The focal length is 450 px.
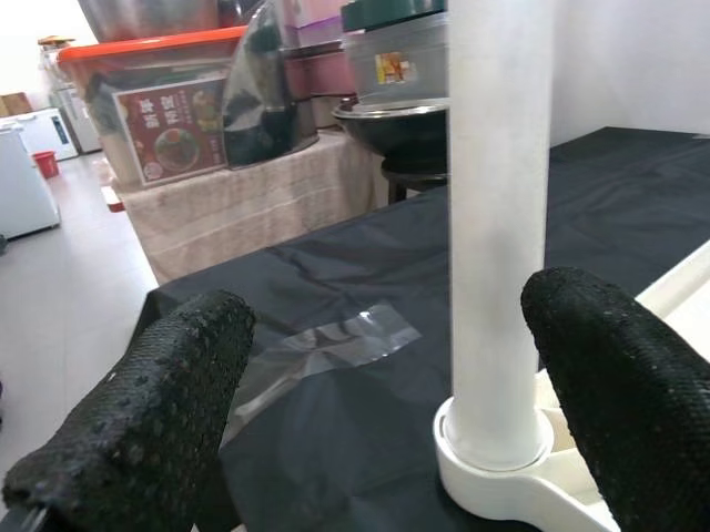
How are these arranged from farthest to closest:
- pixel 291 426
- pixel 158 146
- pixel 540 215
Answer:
pixel 158 146 → pixel 291 426 → pixel 540 215

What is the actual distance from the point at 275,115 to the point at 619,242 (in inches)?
31.62

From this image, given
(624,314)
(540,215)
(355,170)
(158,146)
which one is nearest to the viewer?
(624,314)

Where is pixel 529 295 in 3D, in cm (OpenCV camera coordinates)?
(3.8, 0.7, 9.8)

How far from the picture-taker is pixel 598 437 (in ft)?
0.247

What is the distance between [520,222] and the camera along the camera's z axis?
15.2 centimetres

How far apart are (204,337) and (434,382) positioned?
0.754 feet

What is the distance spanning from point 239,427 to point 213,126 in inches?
31.73

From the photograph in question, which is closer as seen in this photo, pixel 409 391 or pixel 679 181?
pixel 409 391

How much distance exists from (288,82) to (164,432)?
1.095 metres

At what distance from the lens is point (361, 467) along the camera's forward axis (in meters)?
0.239

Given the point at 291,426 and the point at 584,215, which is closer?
the point at 291,426

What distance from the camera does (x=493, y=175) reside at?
15.1 cm

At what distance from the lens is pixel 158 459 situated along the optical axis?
6.1cm

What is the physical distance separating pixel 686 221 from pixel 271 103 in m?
0.830

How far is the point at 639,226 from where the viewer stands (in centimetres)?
44.0

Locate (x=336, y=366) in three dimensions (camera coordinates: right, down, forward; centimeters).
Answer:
(-1.3, 7.1, 31.3)

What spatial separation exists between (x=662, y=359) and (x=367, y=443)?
0.689ft

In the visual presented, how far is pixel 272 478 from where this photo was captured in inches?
9.46

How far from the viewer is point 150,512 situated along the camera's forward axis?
0.199ft

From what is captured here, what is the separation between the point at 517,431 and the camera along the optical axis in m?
0.187

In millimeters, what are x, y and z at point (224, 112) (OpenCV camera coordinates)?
(-270, -312, 936)

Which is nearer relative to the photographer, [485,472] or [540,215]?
[540,215]
